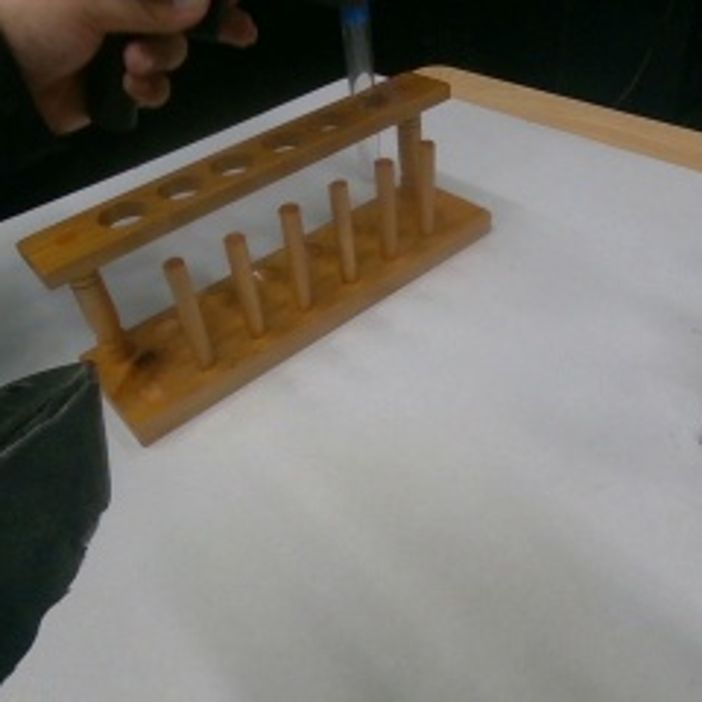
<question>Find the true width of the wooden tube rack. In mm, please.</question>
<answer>104</answer>
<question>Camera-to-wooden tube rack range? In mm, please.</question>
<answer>312</answer>
